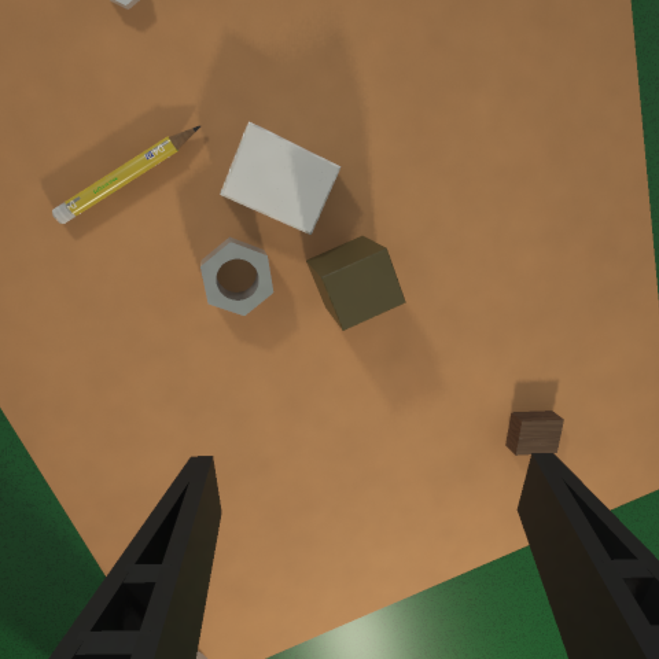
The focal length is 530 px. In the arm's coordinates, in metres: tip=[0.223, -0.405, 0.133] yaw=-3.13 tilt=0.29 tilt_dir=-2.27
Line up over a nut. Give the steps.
Nut: pixel (242, 297)
Spot straight below the gripper: (270, 274)
Offset right in the picture ~ -0.019 m
Offset up in the picture ~ -0.010 m
Picture right, in the arm's axes = (cos(yaw), sin(yaw)) = (cos(-3.13), sin(-3.13)) = (-1.000, -0.012)
Picture up, in the arm's axes = (-sin(yaw), cos(yaw)) = (0.012, -1.000)
Move = offset right * picture right + offset up * picture up = -0.019 * (-1.000, -0.012) + (-0.010) * (0.012, -1.000) = (0.019, 0.010) m
Goal = tip + move = (0.223, -0.405) + (0.019, 0.010) = (0.242, -0.395) m
Length of the move = sqrt(0.019**2 + 0.010**2) = 0.021 m
Lined up before moving (within 0.02 m)? 0.021 >= 0.02, so no
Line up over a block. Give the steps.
Block: pixel (356, 282)
Spot straight below the gripper: (270, 274)
Offset right in the picture ~ 0.041 m
Offset up in the picture ~ 0.005 m
Picture right, in the arm's axes = (cos(yaw), sin(yaw)) = (cos(-3.13), sin(-3.13)) = (-1.000, -0.012)
Picture up, in the arm's axes = (-sin(yaw), cos(yaw)) = (0.012, -1.000)
Move = offset right * picture right + offset up * picture up = 0.041 * (-1.000, -0.012) + 0.005 * (0.012, -1.000) = (-0.041, -0.005) m
Goal = tip + move = (0.223, -0.405) + (-0.041, -0.005) = (0.182, -0.410) m
Length of the move = sqrt((-0.041)**2 + (-0.005)**2) = 0.041 m
Lined up before moving (within 0.02 m)? 0.041 >= 0.02, so no
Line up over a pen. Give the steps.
Pen: pixel (121, 176)
Spot straight below the gripper: (270, 274)
Offset right in the picture ~ -0.079 m
Offset up in the picture ~ 0.060 m
Picture right, in the arm's axes = (cos(yaw), sin(yaw)) = (cos(-3.13), sin(-3.13)) = (-1.000, -0.012)
Picture up, in the arm's axes = (-sin(yaw), cos(yaw)) = (0.012, -1.000)
Move = offset right * picture right + offset up * picture up = -0.079 * (-1.000, -0.012) + 0.060 * (0.012, -1.000) = (0.080, -0.059) m
Goal = tip + move = (0.223, -0.405) + (0.080, -0.059) = (0.303, -0.464) m
Length of the move = sqrt(0.080**2 + (-0.059)**2) = 0.099 m
Lined up before moving (within 0.02 m)? 0.099 >= 0.02, so no
